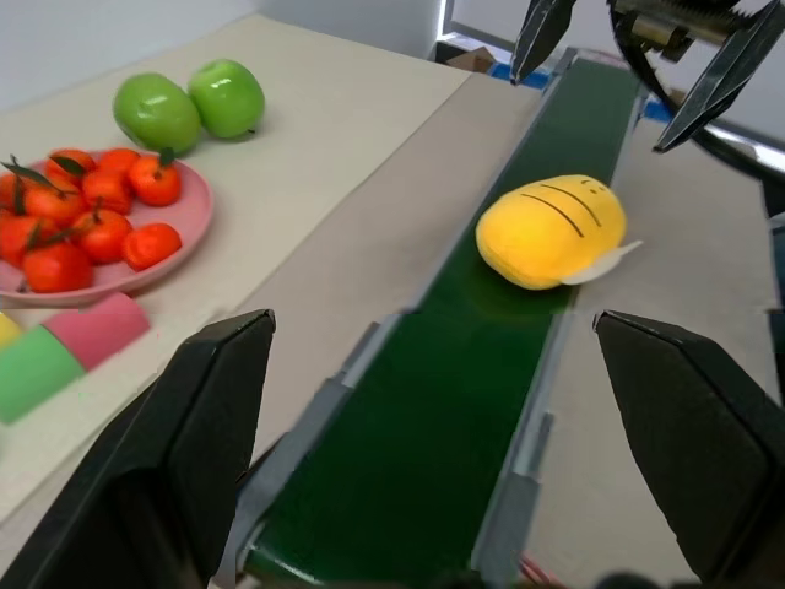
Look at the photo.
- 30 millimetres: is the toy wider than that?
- Yes.
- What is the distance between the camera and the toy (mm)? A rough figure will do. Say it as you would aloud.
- Two hundred eighty millimetres.
